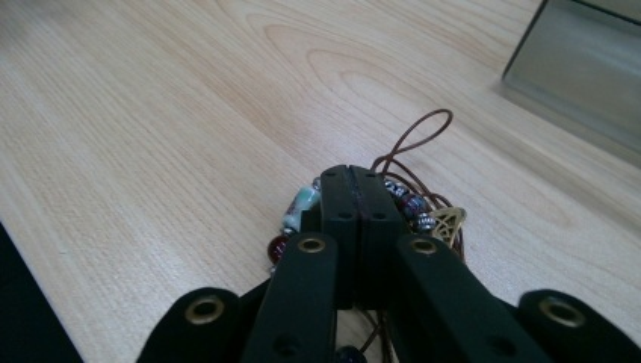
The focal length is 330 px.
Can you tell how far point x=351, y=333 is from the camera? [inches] The camera is 3.5 in from point x=351, y=333.
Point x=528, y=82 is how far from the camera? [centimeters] 13.9 cm.
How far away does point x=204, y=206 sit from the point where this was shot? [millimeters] Depth: 120 mm.
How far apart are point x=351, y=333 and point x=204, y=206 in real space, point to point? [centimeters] ~6.7 cm
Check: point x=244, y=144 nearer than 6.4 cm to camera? No
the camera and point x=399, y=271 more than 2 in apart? Yes
